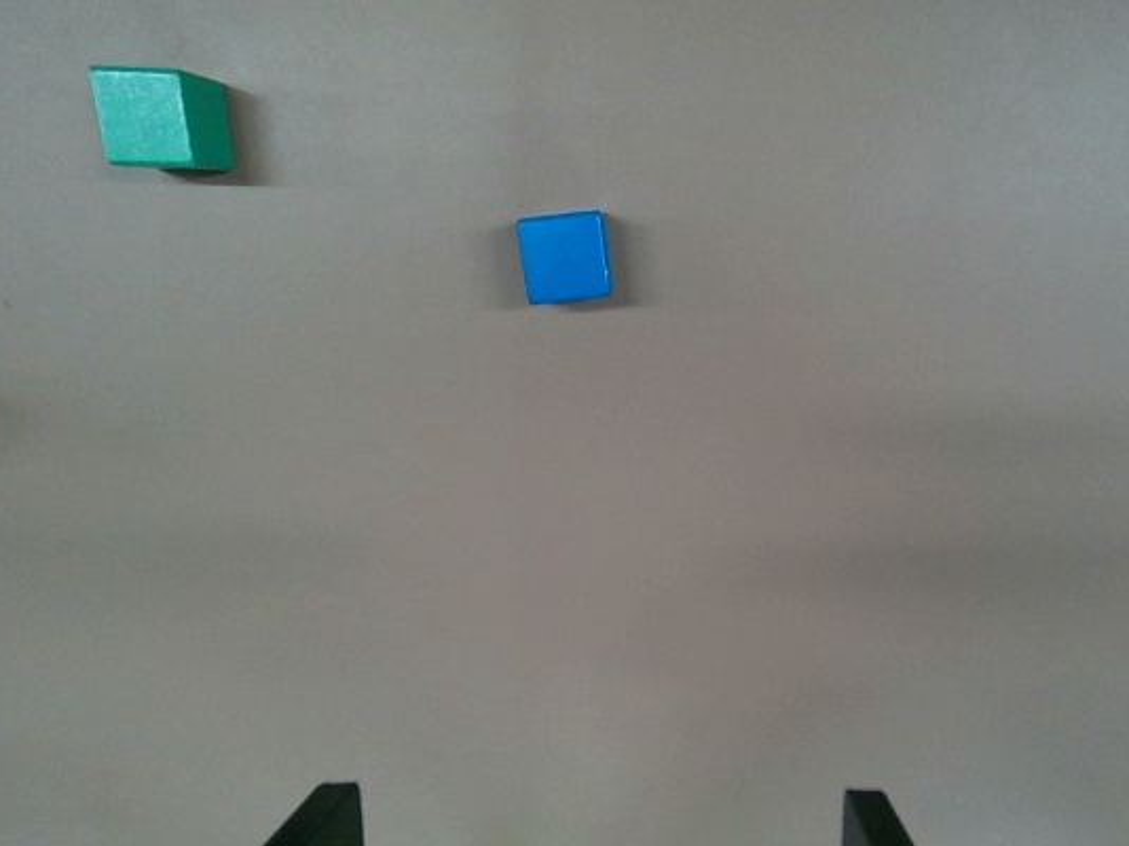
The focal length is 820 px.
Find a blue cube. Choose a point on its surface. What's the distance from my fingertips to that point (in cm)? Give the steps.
Where the fingertips would meet: at (611, 808), depth ~ 16.4 cm
Blue cube: at (563, 248), depth ~ 48.2 cm
Forward = object depth - fingertip depth = 48.2 - 16.4 = 31.8 cm
Right of the fingertips ~ -4.9 cm
Down from the fingertips ~ -21.5 cm
Total distance = sqrt(forward**2 + right**2 + down**2) = sqrt(31.8**2 + (-4.9)**2 + (-21.5)**2) = 38.7 cm
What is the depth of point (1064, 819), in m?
0.69
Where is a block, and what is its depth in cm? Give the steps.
Position in the image: (163, 115)
Edge pixels: (160, 166), (164, 69)
Size in the image = sqrt((164 - 160)**2 + (166 - 69)**2) = 97 px
Actual size ~ 5.0 cm
Depth = focal length * actual size / size in the image = 820 * 5.0 / 97 = 42.3 cm
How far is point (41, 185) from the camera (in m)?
0.50
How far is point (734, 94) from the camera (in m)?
0.50
